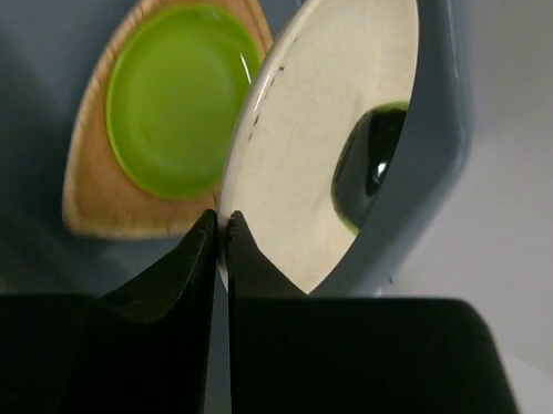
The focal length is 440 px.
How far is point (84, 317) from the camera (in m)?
0.034
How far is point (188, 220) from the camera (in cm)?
36.0
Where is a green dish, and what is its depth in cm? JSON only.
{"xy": [184, 69], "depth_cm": 33.2}
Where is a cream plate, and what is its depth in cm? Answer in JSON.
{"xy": [342, 60], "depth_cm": 18.2}
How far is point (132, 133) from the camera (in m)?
0.315
